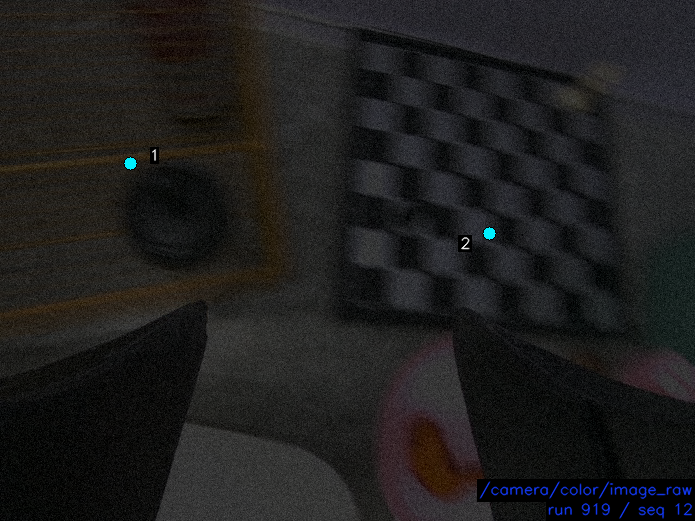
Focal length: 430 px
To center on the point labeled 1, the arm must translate left.
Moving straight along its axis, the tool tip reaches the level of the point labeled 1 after 23.6cm.
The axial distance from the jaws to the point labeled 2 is 21.6cm.
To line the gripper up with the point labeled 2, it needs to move 14.7cm right.
